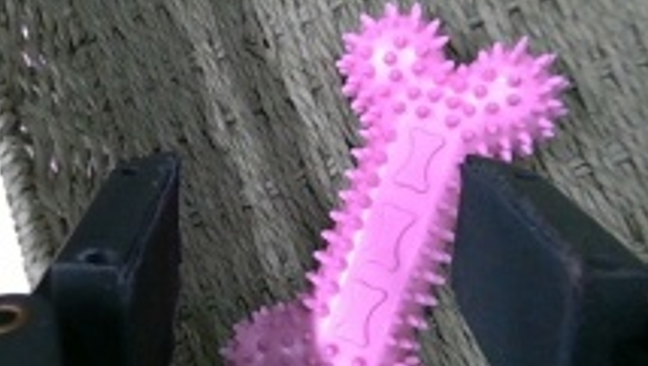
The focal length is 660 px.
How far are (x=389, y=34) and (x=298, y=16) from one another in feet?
0.13

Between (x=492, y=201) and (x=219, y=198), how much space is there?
0.12 m

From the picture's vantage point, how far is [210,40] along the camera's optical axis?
0.21 meters

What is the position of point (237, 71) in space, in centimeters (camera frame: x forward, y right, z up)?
(20.4, -2.7, 3.5)

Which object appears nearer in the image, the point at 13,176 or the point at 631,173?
the point at 13,176

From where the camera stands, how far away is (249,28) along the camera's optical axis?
0.20 m

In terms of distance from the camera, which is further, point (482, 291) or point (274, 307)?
point (274, 307)

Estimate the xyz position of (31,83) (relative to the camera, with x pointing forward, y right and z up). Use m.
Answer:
(0.160, -0.075, 0.026)

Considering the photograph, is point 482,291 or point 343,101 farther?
point 343,101

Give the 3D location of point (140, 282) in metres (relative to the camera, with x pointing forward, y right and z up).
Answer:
(0.075, -0.021, -0.012)

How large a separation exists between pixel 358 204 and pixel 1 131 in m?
0.09

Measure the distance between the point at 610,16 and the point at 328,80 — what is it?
0.267 ft

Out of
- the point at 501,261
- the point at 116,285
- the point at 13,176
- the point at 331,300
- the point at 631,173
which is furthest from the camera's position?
the point at 631,173

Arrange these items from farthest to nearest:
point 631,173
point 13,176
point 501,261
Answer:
point 631,173
point 13,176
point 501,261

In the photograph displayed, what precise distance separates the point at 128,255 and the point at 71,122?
115 millimetres

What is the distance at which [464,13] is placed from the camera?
0.20 m

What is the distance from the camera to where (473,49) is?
0.647 feet

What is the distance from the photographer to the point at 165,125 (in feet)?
0.67

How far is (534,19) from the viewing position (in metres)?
0.20

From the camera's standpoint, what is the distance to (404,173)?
6.63 inches

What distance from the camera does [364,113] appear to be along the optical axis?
179 millimetres

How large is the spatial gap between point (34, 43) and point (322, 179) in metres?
0.09

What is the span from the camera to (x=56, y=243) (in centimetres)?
13.9
